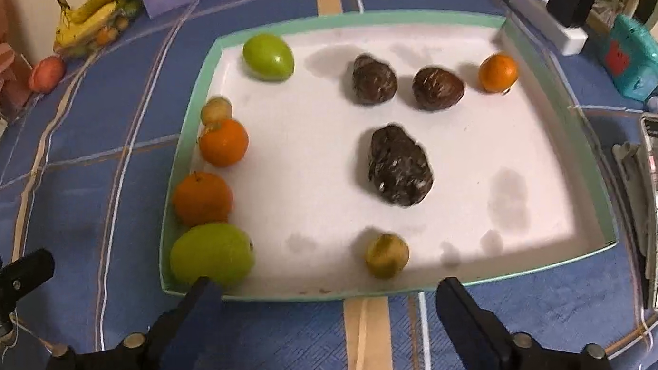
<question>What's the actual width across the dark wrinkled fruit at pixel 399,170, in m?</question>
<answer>0.035 m.</answer>
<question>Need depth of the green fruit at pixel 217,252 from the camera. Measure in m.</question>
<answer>0.146 m.</answer>
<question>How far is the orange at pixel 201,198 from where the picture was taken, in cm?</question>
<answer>16.6 cm.</answer>
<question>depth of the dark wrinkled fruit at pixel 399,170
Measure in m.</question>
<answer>0.154 m.</answer>
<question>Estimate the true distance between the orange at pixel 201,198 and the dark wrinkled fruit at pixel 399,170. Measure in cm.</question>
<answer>11.6 cm.</answer>
